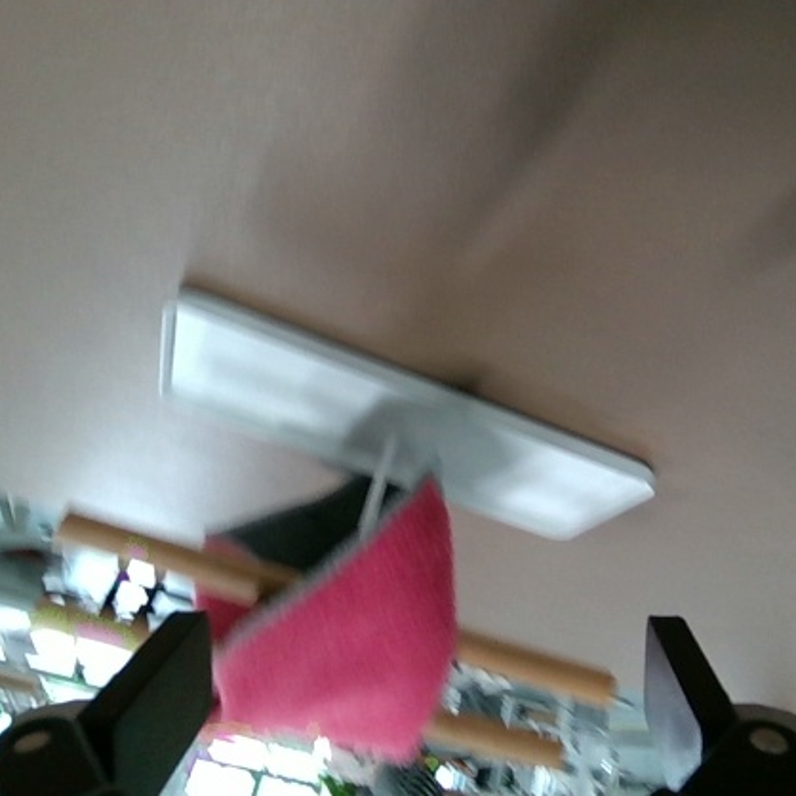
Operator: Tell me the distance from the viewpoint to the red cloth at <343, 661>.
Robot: 27.8 centimetres
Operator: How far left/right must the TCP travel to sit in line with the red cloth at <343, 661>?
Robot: left: 4.1 centimetres
